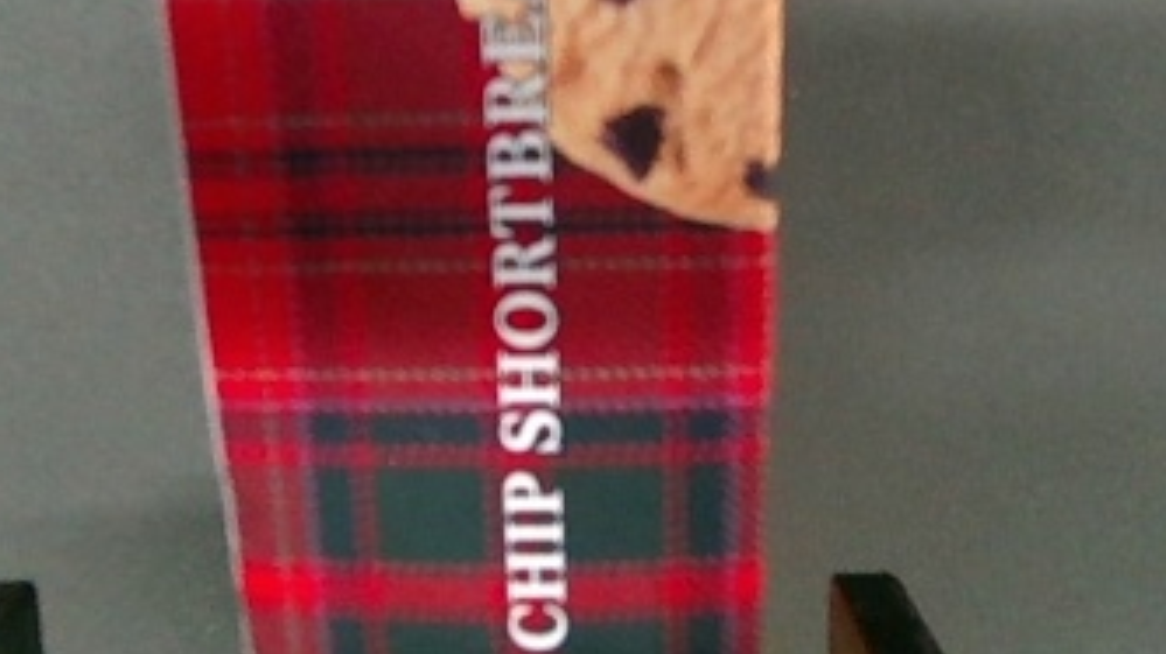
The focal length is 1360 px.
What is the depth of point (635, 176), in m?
0.11
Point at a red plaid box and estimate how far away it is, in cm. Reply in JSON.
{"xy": [484, 344], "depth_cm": 11.8}
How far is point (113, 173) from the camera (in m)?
0.18
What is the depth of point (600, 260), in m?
0.11
